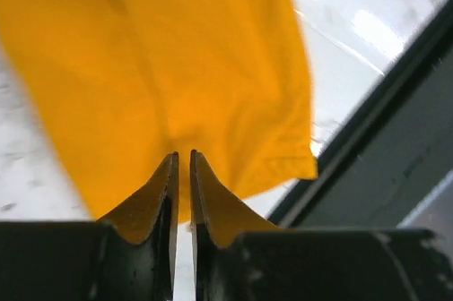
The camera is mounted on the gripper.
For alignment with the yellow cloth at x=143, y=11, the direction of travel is left.
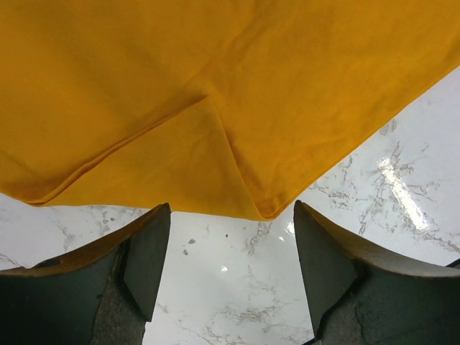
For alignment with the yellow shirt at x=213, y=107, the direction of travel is left.
